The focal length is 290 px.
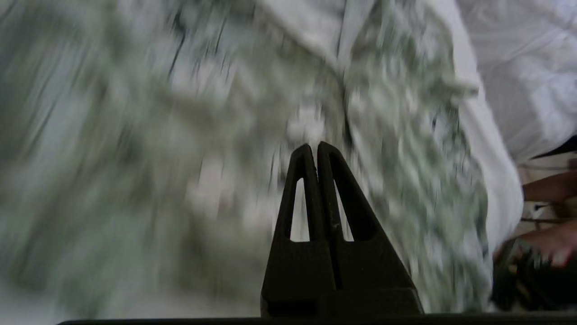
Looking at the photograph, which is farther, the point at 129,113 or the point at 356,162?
the point at 356,162

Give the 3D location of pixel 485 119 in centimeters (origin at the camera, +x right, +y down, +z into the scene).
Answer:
(33.6, -8.2, 49.4)

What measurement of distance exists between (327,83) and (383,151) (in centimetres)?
10.8

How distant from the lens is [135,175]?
0.690 feet

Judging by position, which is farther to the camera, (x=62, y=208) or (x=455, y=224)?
(x=455, y=224)

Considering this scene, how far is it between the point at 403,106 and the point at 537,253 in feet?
1.274

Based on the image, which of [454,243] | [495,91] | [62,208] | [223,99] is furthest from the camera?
[495,91]

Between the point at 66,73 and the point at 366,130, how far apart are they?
293 millimetres

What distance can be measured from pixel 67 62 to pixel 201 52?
10.4 centimetres

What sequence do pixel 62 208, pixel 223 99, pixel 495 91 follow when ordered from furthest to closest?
pixel 495 91 → pixel 223 99 → pixel 62 208

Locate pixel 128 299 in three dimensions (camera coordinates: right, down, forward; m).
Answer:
(-0.112, 0.092, 0.202)

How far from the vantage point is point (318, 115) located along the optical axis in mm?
320

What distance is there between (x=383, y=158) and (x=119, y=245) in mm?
289

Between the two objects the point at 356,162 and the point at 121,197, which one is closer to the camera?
the point at 121,197

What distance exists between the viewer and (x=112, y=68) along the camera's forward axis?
0.224 m

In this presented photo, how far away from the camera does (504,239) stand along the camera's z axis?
54.1 centimetres

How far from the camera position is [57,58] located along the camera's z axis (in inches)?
8.04

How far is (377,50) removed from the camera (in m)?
0.393

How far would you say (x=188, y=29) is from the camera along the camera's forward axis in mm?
265

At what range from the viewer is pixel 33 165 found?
0.178m

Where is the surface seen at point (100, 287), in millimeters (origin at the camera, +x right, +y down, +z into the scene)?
(-126, 80, 193)

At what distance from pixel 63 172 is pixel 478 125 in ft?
1.783

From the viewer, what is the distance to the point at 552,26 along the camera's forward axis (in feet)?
2.981
